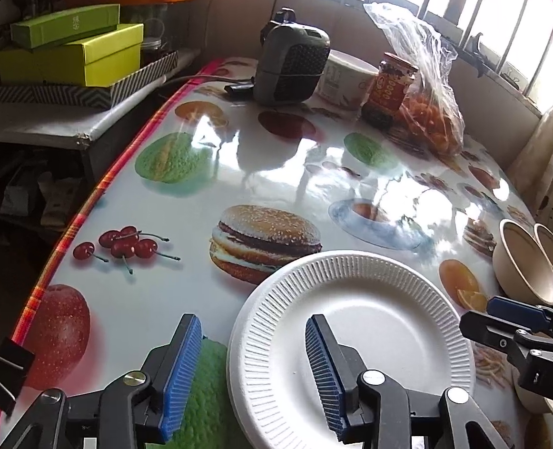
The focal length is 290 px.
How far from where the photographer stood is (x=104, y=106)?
0.344 meters

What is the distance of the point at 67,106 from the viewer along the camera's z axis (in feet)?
1.115

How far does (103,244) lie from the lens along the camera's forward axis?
19.9cm

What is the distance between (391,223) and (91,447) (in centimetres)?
32.7

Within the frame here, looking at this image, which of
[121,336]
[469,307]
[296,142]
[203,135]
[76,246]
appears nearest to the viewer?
[121,336]

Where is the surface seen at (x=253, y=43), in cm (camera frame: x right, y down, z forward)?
(-4.6, -45.0, 62.6)

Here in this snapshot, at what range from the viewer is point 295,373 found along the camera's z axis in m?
0.167

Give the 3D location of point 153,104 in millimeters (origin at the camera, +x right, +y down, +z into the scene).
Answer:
(-226, -231, 485)

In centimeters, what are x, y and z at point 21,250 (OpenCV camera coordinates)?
(-78.1, 6.4, 64.6)

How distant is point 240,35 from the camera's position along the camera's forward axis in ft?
2.006

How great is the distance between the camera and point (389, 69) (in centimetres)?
41.2

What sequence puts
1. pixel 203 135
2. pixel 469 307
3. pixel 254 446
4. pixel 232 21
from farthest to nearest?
pixel 232 21, pixel 203 135, pixel 469 307, pixel 254 446

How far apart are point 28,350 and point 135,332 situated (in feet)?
0.271

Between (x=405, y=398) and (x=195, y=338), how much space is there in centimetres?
8.1

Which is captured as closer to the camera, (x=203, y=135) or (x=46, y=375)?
(x=46, y=375)

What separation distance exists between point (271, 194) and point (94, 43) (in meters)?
0.335

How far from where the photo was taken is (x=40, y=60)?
0.289m

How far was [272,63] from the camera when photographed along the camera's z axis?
359mm

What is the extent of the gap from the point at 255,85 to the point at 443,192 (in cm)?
31.9

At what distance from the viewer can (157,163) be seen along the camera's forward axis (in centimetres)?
27.6

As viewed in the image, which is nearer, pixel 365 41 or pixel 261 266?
pixel 261 266

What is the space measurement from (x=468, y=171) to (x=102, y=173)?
0.670m

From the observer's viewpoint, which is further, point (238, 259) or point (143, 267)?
point (238, 259)
